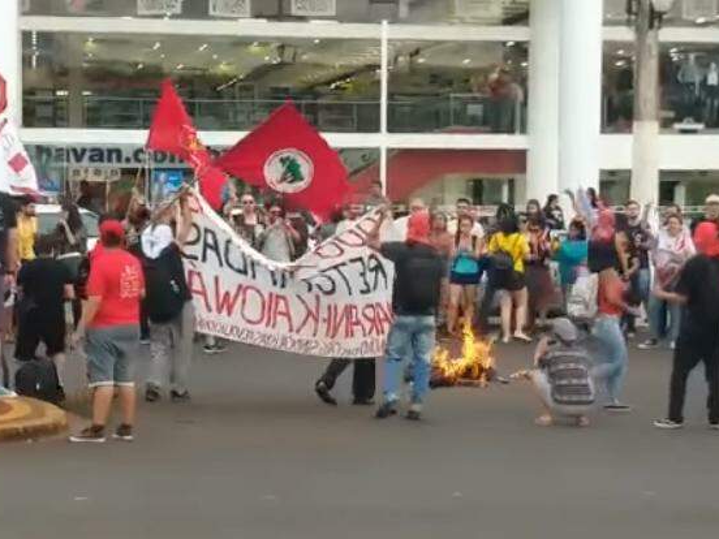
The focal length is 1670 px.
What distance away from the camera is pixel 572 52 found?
3845 centimetres

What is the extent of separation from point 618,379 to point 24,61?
29.7 metres

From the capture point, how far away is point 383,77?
41.2 m

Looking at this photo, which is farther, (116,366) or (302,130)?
(302,130)

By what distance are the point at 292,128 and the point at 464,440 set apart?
4154 mm

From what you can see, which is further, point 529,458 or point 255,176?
point 255,176

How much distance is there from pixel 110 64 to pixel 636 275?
23.3 meters

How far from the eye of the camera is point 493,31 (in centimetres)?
4342

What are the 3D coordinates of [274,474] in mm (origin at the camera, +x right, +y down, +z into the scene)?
(-592, 1424, 11582)

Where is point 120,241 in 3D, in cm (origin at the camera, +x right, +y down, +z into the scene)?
(-188, -22, 1316)

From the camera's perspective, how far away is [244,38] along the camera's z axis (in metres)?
42.8

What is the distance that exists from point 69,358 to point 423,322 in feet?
19.5

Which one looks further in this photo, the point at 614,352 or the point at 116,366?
the point at 614,352

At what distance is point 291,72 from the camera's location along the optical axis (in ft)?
143

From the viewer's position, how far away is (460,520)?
9917mm

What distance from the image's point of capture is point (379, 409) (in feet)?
48.4

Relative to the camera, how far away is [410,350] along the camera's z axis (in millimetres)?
14751

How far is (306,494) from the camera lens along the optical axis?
10770 millimetres

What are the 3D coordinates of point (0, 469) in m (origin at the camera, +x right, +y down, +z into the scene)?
(-2.47, 1.38, 11.55)

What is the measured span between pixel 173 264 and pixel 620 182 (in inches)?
1151

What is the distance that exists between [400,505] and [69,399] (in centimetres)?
577
